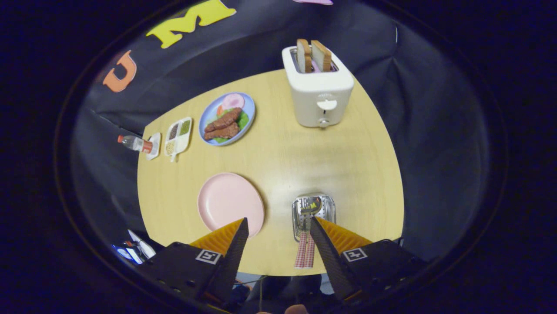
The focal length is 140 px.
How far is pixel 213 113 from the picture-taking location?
417 millimetres

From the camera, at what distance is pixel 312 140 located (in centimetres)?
35.6

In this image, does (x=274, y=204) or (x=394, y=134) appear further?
(x=394, y=134)

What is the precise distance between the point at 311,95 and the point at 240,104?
26.8 centimetres

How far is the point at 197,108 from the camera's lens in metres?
0.459

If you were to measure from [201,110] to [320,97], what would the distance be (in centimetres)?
45.3

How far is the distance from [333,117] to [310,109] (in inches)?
2.71

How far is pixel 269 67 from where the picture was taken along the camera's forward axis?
0.515m

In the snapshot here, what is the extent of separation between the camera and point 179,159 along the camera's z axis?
41.3 cm

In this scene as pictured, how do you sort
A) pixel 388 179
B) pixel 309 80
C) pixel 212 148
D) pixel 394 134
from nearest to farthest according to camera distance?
pixel 309 80, pixel 388 179, pixel 212 148, pixel 394 134

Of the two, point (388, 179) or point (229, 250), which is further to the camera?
point (388, 179)

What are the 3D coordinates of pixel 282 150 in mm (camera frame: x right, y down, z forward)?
(0, -27, 362)

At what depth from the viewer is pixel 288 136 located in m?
0.369

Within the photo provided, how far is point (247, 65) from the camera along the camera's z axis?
18.84 inches

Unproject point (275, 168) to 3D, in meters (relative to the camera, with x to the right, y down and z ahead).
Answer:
(-0.018, 0.025, 0.351)

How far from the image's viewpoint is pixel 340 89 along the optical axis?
0.204m

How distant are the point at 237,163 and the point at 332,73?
34.0 centimetres

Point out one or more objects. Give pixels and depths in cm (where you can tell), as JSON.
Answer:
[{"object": "metal wire cutlery holder", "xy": [314, 211]}, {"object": "small bottle", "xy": [134, 142]}, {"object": "divided condiment tray", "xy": [178, 136], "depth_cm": 41.5}, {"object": "white toaster", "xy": [317, 93], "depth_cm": 21.7}, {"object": "pink plate", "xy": [229, 202], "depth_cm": 33.8}]
